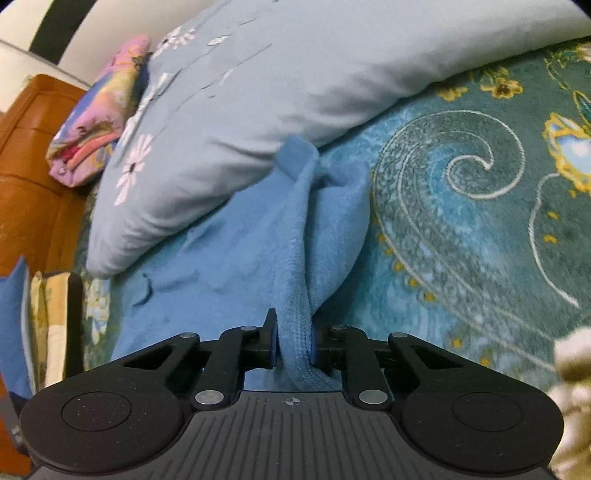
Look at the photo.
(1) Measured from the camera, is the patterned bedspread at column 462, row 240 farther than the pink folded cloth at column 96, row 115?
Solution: no
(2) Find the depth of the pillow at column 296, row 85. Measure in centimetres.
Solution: 24.9 centimetres
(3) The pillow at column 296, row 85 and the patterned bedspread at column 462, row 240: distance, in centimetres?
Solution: 21.7 centimetres
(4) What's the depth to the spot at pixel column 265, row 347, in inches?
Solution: 3.6 inches
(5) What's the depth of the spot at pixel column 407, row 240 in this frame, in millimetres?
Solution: 195 millimetres
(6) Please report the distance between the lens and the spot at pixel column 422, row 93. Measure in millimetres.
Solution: 212 millimetres
